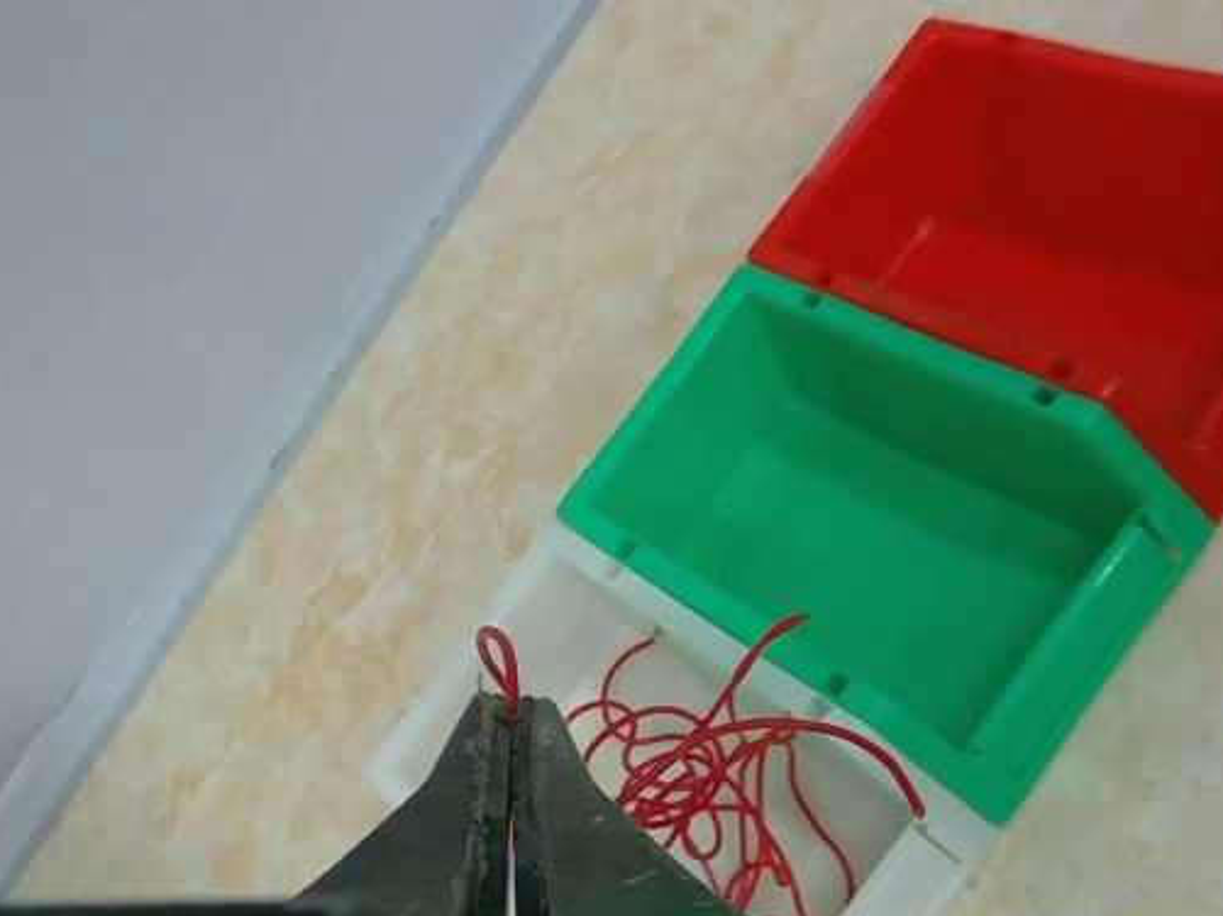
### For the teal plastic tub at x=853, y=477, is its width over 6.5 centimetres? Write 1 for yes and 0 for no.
1

